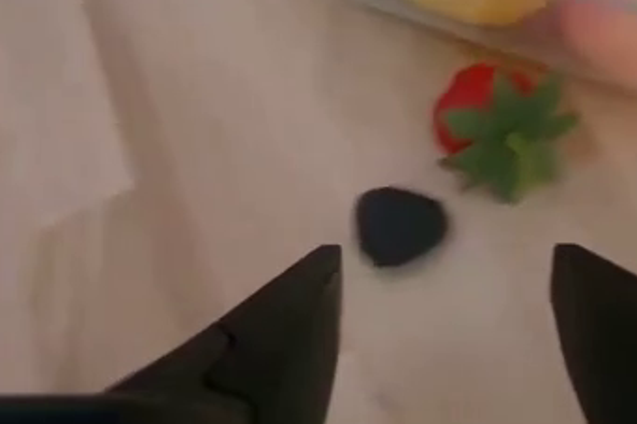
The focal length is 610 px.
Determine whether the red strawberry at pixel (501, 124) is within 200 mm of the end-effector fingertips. yes
